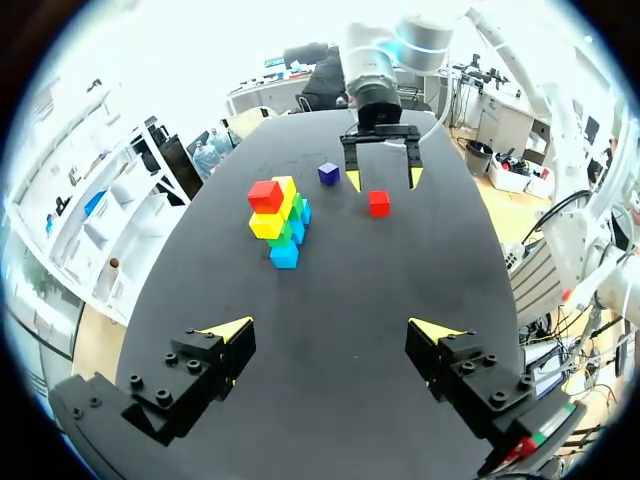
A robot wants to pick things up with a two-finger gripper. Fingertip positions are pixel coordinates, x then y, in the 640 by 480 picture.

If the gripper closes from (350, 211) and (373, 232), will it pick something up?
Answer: No

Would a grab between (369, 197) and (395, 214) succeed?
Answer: Yes

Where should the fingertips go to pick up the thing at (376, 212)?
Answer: [[363, 208], [393, 206]]

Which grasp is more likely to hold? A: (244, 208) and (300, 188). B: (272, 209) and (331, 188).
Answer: A

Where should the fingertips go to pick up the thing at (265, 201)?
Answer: [[244, 214], [300, 185]]

